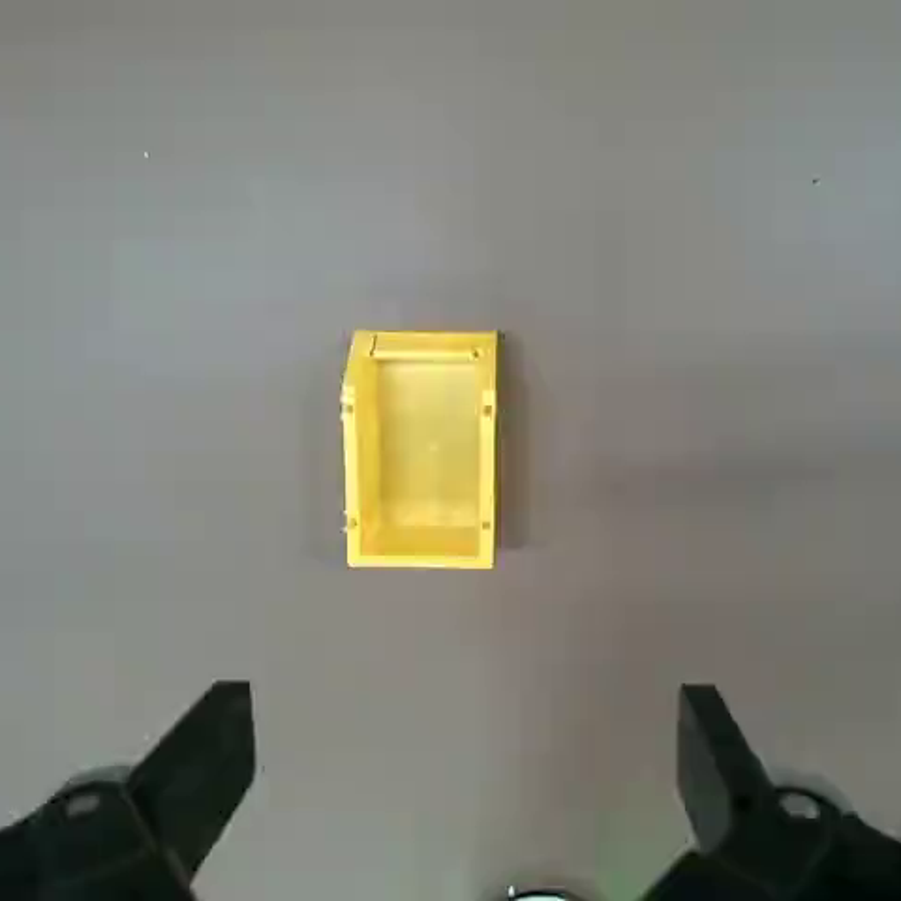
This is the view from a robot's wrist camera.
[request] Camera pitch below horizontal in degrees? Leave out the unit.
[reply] 78
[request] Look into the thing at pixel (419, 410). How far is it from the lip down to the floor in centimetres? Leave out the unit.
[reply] 7.0
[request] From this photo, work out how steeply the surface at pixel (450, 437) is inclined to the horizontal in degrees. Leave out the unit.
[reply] 3
